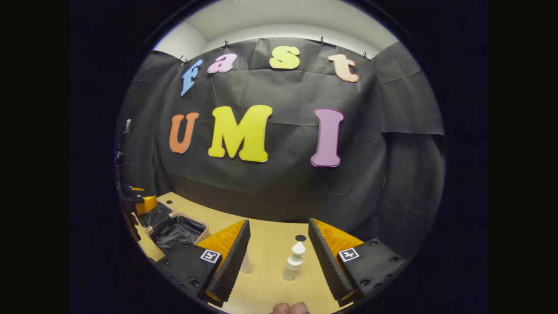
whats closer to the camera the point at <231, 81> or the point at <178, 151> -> the point at <231, 81>
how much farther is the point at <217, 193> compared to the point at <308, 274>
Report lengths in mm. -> around 436 mm
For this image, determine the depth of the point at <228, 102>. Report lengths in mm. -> around 743 mm
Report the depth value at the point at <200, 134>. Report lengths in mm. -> around 805 mm
